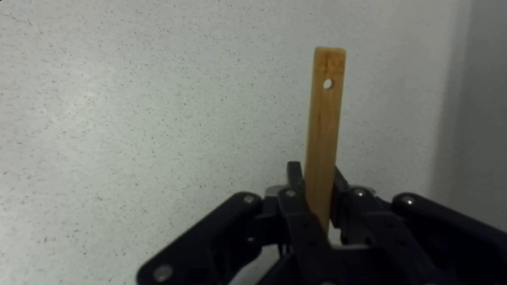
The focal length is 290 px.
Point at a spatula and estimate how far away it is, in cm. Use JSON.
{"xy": [325, 118], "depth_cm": 13.1}
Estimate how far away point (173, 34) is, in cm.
33.4
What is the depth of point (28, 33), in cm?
27.1
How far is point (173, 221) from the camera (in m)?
0.28
